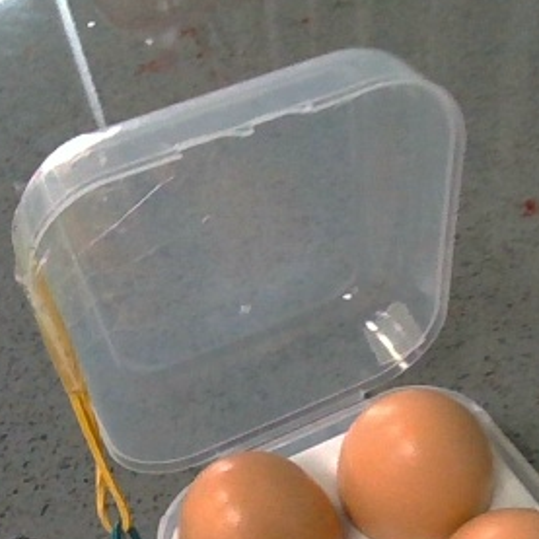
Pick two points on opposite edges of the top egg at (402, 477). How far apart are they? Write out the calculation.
True span ~ 4.1 cm
Edges: (352, 518), (474, 419)
Span in pixels = sqrt((474 - 352)**2 + (518 - 419)**2) = 157 px
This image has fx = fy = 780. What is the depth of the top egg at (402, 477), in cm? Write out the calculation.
Distance = focal length * true span / span in pixels = 780 * 4.1 / 157 = 20.4 cm
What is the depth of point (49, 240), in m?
0.157
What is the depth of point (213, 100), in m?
0.155
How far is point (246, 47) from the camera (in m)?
0.498
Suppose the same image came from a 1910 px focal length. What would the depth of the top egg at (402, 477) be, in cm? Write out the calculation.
Distance = focal length * true span / span in pixels = 1910 * 4.1 / 157 = 49.9 cm
